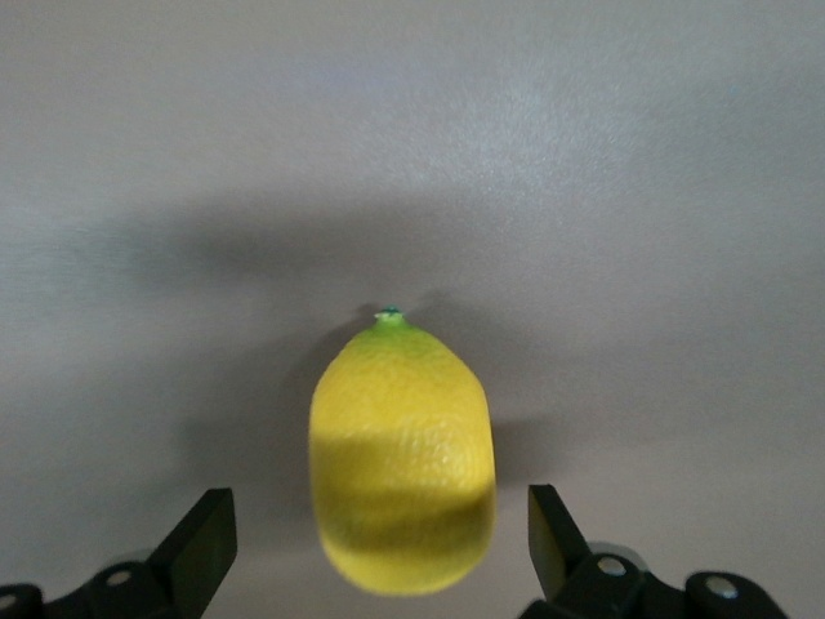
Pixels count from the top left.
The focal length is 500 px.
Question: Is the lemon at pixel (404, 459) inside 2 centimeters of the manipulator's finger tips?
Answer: No

